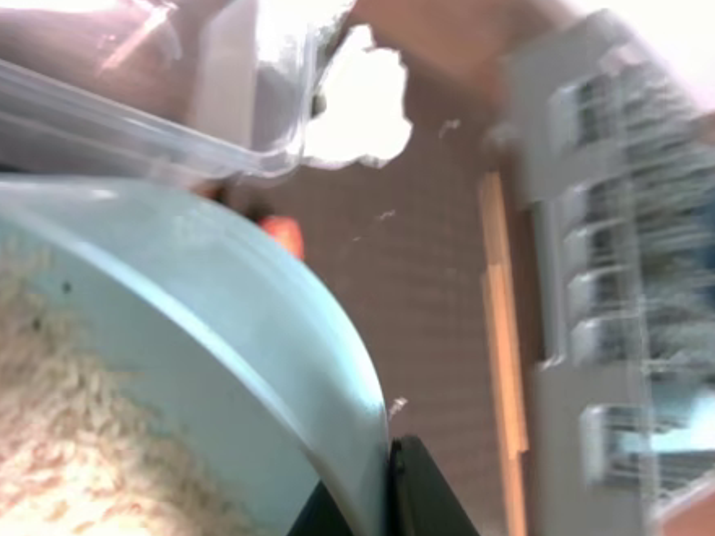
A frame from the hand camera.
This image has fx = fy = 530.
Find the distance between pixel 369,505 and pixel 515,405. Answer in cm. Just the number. 40.1
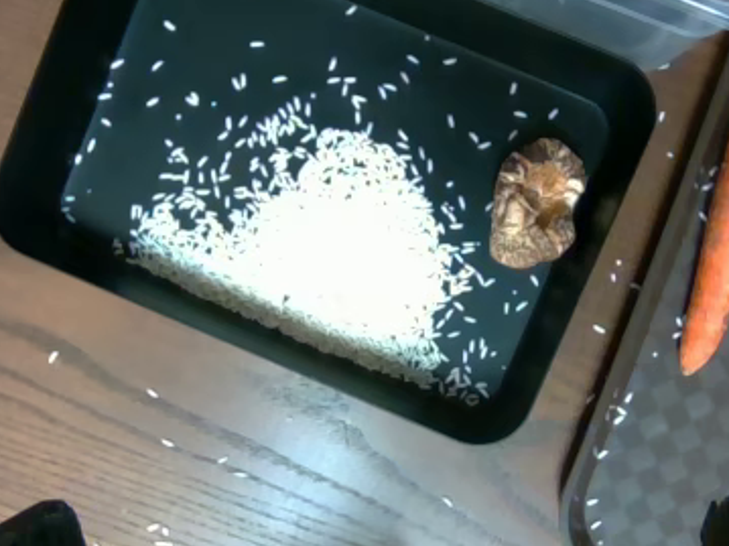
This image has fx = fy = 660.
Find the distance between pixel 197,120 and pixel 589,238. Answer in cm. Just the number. 20.7
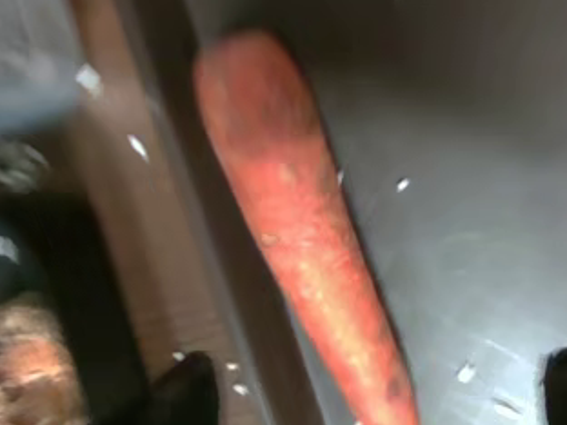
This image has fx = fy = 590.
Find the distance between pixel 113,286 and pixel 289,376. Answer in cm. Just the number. 6.1
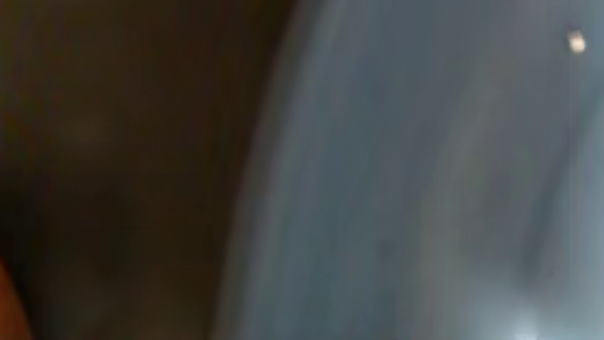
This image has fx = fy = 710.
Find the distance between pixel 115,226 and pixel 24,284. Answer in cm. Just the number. 1.4
